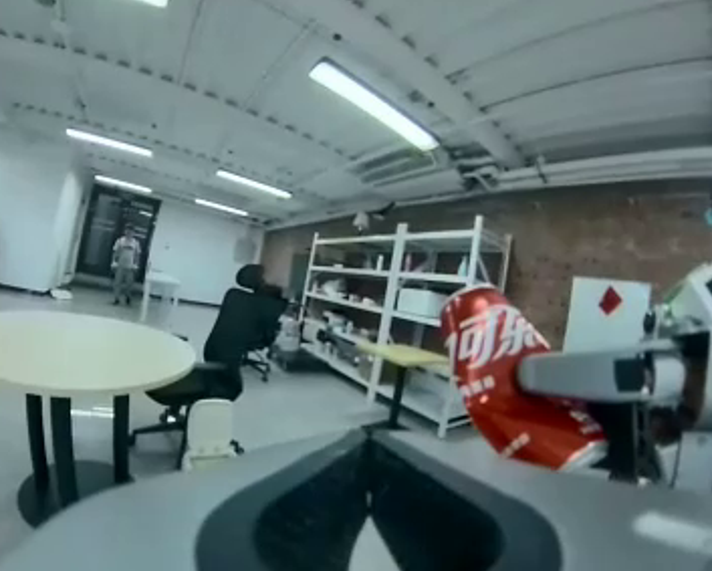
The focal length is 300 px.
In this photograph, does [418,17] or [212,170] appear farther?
[212,170]

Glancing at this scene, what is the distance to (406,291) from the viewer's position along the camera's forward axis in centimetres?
294.3

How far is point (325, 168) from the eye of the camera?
402.4 centimetres

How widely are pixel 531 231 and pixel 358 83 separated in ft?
6.576

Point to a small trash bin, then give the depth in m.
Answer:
[206, 432], 0.958 m

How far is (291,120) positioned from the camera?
9.471 ft

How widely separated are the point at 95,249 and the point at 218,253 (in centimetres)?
236.4

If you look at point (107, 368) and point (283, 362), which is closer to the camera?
point (107, 368)

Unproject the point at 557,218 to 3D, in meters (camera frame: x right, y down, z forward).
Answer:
(1.809, -0.601, 2.382)

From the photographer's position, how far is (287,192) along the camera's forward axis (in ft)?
14.401

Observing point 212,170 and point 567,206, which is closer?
point 567,206

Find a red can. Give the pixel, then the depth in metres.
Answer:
(511,380), 0.171 metres

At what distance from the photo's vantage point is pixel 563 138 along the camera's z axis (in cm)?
218.6

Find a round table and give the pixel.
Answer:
(65, 350)

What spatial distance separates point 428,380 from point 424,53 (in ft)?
9.914

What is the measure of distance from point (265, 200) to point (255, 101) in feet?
10.019

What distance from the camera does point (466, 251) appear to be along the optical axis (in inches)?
123.18

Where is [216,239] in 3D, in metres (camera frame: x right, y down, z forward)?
(-2.720, -0.911, 5.564)

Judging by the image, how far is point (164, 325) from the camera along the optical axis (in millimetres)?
4162

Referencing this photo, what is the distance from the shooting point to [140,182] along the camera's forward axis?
4.630m
